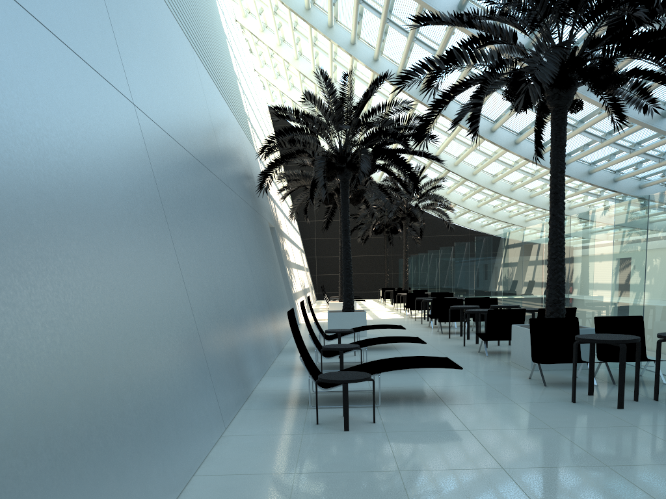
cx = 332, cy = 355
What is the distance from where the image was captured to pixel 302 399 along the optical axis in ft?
23.7

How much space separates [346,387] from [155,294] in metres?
2.04

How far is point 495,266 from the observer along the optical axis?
16647 mm

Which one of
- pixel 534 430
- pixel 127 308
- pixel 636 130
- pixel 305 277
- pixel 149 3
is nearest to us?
pixel 127 308

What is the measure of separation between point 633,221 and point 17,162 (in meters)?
8.45

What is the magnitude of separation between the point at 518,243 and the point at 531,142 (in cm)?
803

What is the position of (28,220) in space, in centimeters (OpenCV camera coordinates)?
(-156, -69, 290)

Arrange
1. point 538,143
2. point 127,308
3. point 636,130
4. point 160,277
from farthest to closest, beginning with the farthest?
1. point 636,130
2. point 538,143
3. point 160,277
4. point 127,308

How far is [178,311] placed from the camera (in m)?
5.18

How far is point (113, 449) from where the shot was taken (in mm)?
3216

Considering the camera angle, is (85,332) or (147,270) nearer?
(85,332)

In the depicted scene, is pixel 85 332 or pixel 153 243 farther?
pixel 153 243

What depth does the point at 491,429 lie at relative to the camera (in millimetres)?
5602

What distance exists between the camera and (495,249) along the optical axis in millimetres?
16603

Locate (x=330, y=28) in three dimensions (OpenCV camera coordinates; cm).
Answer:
(-8, -1128, 1960)

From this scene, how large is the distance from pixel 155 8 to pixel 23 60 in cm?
523

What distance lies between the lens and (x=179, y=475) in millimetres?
4158

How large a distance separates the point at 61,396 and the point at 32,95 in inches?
72.0

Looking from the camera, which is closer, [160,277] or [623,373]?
[160,277]

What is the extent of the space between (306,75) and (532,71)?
20.7 meters

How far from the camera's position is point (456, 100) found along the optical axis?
65.6ft

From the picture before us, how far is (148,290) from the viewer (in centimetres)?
449

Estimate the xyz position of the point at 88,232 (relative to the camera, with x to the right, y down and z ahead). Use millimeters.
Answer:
(-1558, -783, 3618)
